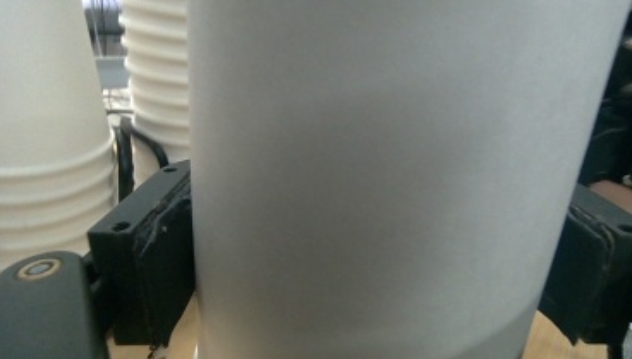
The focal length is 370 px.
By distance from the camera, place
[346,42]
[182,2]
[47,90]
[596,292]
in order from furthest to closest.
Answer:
[182,2] > [47,90] > [596,292] > [346,42]

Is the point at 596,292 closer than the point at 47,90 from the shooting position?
Yes

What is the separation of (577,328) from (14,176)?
0.232m

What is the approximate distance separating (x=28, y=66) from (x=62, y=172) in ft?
0.176

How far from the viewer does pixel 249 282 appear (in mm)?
61

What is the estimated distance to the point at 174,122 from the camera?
0.812 ft

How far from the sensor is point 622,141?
17.3 centimetres

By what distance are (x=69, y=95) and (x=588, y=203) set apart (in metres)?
0.225

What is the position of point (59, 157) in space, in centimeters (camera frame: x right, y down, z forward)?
(-13.3, -1.2, 19.6)

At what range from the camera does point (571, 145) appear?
54 millimetres

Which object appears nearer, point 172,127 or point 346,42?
point 346,42

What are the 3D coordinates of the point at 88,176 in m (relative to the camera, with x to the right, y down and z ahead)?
(-0.128, -0.002, 0.212)

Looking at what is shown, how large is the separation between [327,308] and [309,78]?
35 millimetres

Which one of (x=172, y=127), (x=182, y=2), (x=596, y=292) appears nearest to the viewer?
(x=596, y=292)

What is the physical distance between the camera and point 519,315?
0.065 meters

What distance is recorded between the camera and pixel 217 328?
7.1 cm

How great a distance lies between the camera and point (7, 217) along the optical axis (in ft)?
0.633

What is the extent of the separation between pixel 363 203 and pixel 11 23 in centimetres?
19.4

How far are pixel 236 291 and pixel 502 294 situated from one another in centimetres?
4.5

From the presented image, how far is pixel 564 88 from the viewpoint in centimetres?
4.8

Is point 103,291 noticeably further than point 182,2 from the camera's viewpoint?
No

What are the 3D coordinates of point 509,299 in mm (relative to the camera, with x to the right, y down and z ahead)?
(33, 20, 61)

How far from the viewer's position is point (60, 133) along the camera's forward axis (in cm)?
19.4
